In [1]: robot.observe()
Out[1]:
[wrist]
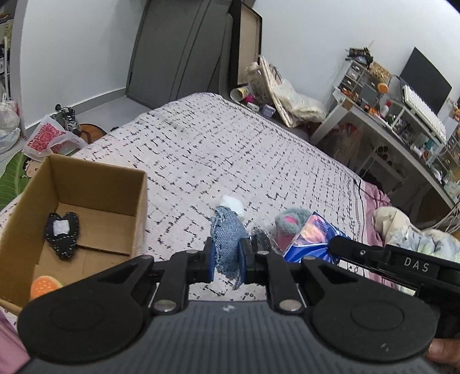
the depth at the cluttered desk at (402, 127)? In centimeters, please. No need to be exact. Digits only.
78
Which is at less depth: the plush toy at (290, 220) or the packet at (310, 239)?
packet
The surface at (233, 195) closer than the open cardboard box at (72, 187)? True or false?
false
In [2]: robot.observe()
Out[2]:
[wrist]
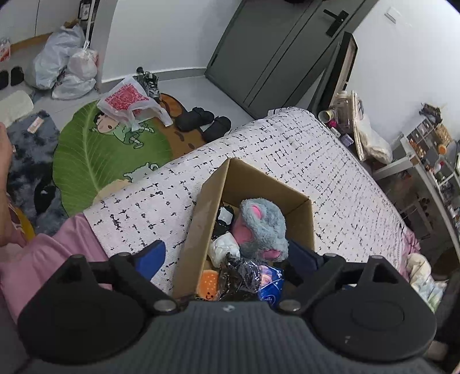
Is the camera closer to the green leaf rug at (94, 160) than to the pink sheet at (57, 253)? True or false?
false
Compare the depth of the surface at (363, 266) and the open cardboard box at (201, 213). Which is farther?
open cardboard box at (201, 213)
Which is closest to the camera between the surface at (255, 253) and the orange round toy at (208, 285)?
orange round toy at (208, 285)
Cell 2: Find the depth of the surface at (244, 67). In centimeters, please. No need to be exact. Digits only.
136
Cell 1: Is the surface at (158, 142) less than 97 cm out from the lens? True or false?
true
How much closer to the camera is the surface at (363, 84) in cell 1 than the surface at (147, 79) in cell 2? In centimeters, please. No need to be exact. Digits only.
26
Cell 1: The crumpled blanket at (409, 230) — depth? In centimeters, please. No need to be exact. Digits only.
44
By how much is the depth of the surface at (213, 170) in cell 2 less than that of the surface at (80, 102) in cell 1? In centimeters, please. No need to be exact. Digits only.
70
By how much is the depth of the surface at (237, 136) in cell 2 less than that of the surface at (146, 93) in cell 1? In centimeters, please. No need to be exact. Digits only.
94
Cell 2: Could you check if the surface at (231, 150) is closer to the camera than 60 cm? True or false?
true
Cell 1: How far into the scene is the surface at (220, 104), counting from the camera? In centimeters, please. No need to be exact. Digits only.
70
